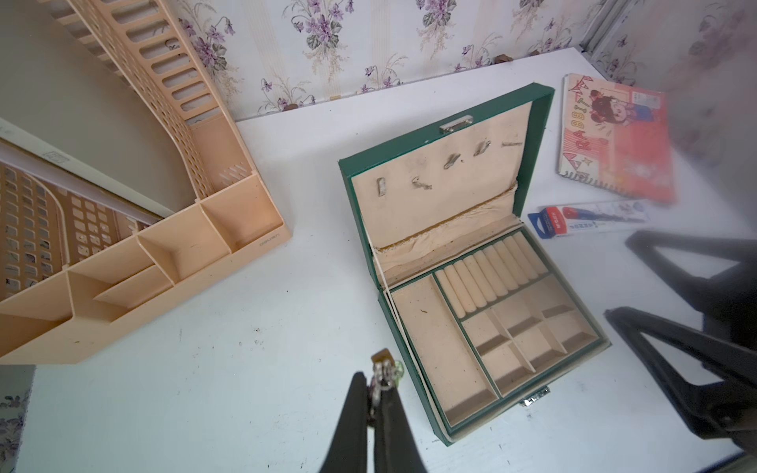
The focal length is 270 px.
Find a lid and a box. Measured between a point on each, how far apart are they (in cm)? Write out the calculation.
Lid: pixel (437, 188), depth ≈ 31.1 cm
Box: pixel (493, 324), depth ≈ 33.7 cm
Gap across the image ≈ 17.5 cm
Depth gap = 33.7 - 31.1 = 2.6 cm
Total distance = √(gap across the image² + depth gap²) = √(17.5² + 2.6²) = 17.7 cm
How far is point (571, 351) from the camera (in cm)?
31.2
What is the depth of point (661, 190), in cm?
46.1
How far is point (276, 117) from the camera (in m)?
0.55
